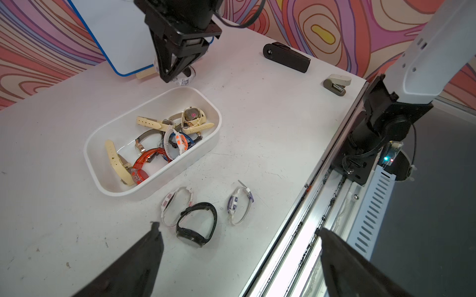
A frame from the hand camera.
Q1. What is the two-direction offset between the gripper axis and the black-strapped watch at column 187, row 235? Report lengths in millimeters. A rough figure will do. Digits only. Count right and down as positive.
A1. -76, 137

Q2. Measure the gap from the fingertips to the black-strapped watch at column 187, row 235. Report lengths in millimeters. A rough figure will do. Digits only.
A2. 188

